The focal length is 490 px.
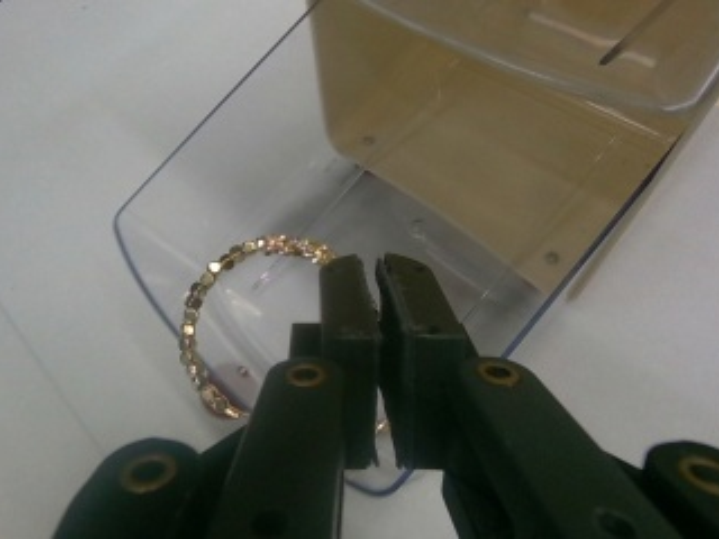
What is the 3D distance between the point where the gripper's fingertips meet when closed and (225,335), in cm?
10.2

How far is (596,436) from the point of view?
0.563ft

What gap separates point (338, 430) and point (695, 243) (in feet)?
0.67

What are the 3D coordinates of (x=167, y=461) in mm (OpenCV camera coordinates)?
(-23, 23, 57)

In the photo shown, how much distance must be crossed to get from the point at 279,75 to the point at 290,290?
0.14 meters

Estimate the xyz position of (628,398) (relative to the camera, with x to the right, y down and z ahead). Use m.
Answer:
(0.094, 0.045, 0.178)

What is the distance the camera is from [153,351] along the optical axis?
194 mm

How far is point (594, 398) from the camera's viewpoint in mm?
178

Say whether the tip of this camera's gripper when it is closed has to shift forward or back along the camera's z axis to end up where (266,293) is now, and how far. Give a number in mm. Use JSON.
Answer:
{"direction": "forward", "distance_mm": 91}

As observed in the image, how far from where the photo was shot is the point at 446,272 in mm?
205

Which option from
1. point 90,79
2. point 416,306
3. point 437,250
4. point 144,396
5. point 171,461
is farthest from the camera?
point 90,79

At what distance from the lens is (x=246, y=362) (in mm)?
190

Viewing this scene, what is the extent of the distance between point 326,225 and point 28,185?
162mm

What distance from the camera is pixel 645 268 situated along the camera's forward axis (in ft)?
0.67

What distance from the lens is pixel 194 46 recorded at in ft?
0.96

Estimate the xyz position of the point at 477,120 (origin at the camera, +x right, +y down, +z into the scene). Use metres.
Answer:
(0.052, -0.067, 0.223)

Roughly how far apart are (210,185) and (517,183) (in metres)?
0.14

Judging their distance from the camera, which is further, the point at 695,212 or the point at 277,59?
the point at 277,59

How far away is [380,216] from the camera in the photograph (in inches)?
8.70

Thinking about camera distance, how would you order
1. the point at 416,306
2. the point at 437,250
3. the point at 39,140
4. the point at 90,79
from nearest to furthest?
1. the point at 416,306
2. the point at 437,250
3. the point at 39,140
4. the point at 90,79

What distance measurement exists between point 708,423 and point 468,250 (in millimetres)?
101

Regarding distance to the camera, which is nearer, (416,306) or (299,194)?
(416,306)

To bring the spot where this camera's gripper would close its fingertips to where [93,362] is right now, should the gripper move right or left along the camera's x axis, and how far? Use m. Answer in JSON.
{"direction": "left", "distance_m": 0.110}

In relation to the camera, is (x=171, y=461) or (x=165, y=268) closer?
(x=171, y=461)

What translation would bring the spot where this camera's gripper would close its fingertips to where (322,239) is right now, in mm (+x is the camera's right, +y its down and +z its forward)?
(-18, -20, 104)

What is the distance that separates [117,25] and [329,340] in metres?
0.33

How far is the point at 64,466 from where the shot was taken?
17.2 centimetres
